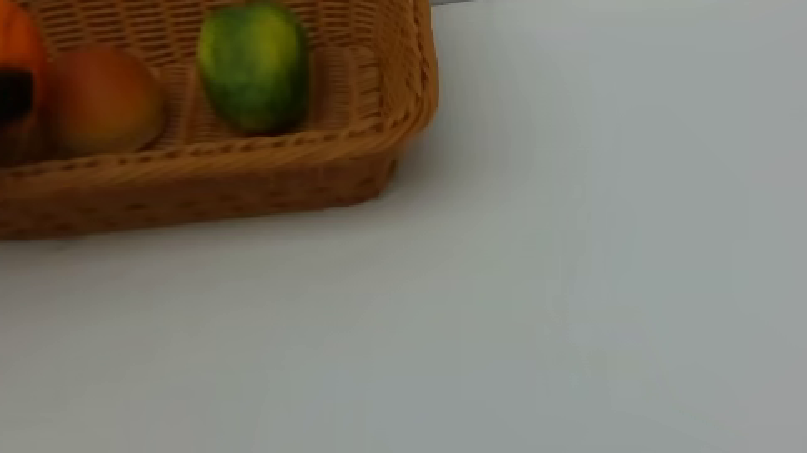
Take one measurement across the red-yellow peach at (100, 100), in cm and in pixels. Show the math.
Real size ≈ 5.9 cm
Edges: (54, 100), (163, 100)
Apparent size = 163 - 54 = 109 px
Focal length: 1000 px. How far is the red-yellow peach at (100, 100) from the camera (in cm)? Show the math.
Distance = focal length · real size / apparent size = 1000 · 5.9 / 109 = 54.1 cm
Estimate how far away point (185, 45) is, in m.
0.637
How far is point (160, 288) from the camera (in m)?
0.523
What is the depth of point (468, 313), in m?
0.490
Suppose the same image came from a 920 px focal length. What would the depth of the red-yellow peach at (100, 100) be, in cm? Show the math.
Distance = focal length · real size / apparent size = 920 · 5.9 / 109 = 49.8 cm
